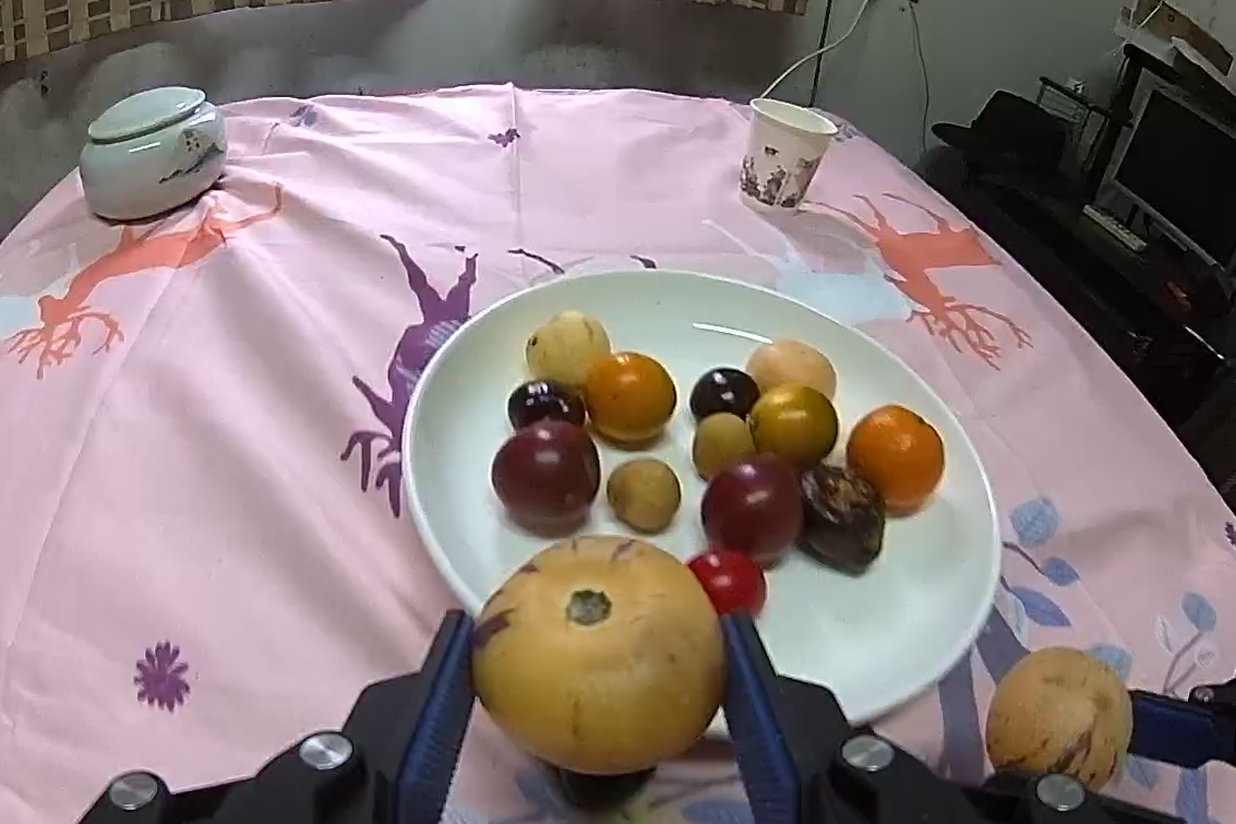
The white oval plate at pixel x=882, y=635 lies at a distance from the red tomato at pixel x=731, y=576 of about 7 centimeters.
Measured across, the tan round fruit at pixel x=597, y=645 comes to 4 centimeters.
